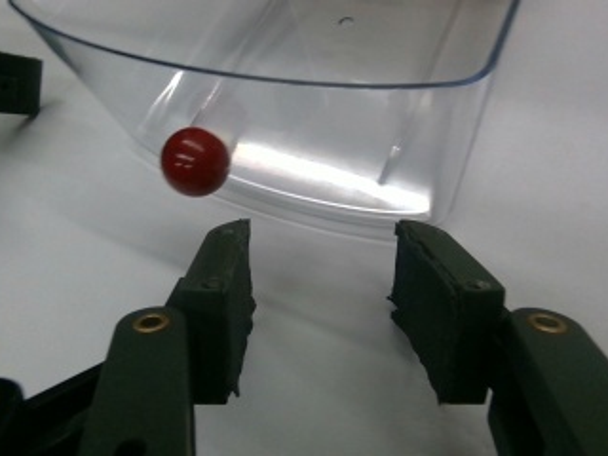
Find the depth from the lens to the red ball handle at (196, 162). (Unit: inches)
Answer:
3.7 inches
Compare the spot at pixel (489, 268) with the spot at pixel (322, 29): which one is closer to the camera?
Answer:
the spot at pixel (489, 268)
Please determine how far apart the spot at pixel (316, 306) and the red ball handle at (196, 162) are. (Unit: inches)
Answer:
2.0 inches
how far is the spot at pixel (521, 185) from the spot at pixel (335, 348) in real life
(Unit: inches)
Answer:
3.0 inches
